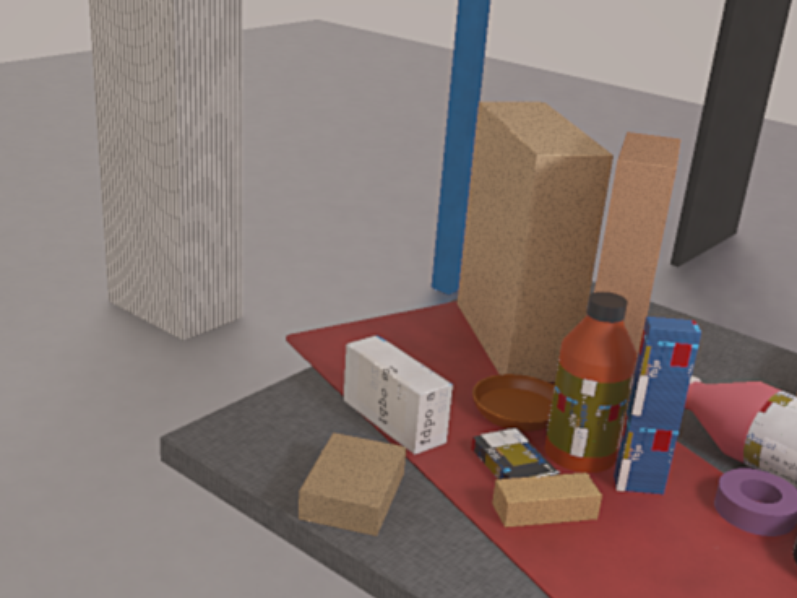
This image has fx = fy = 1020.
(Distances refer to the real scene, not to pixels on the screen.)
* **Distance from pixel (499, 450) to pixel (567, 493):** 81 millimeters
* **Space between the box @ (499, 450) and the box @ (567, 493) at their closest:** 9 millimeters
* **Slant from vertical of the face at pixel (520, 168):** 0°
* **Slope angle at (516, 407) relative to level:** 0°
